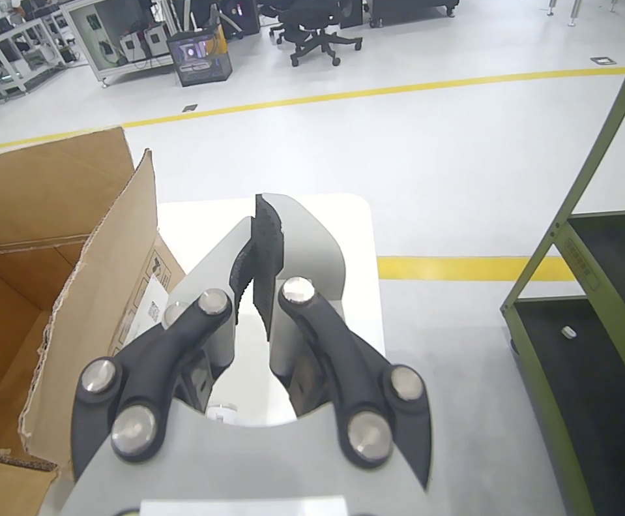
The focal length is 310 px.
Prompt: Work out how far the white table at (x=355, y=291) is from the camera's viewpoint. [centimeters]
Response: 46

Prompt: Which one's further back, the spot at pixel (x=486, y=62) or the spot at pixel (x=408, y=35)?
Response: spot at pixel (x=408, y=35)

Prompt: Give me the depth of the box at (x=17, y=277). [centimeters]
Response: 40

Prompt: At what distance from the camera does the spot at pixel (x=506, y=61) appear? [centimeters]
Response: 219

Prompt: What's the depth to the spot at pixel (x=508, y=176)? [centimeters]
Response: 149

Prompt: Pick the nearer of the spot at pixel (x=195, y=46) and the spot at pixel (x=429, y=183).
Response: spot at pixel (x=429, y=183)

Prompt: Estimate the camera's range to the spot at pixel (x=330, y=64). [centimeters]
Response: 251

